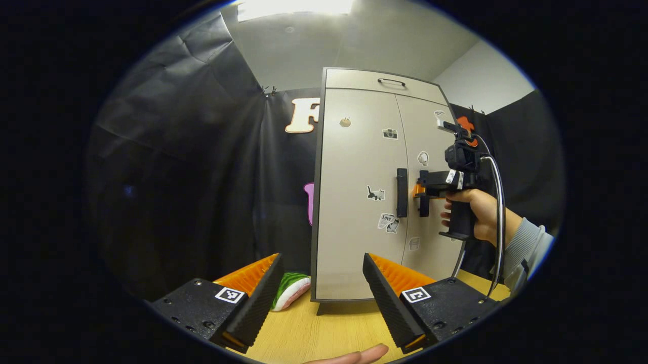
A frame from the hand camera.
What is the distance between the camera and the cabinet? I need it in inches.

I'd estimate 17.2 inches.

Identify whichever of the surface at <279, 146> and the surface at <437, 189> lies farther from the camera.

It would be the surface at <279, 146>.

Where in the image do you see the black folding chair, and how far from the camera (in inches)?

The camera can't see the black folding chair from here.

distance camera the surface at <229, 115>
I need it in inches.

Its depth is about 23.8 inches.

